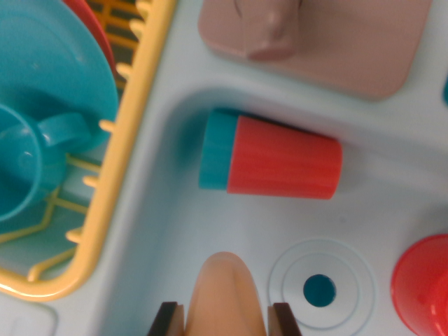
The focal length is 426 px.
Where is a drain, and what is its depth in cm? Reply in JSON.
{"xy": [320, 290], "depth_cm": 24.1}
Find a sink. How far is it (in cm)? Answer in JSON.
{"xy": [161, 231], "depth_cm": 23.5}
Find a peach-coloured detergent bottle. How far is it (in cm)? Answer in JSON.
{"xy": [225, 294], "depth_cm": 15.0}
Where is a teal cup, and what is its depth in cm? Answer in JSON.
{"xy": [28, 164], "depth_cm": 24.7}
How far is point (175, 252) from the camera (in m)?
0.246
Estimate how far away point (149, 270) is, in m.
0.235
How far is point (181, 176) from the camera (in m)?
0.236
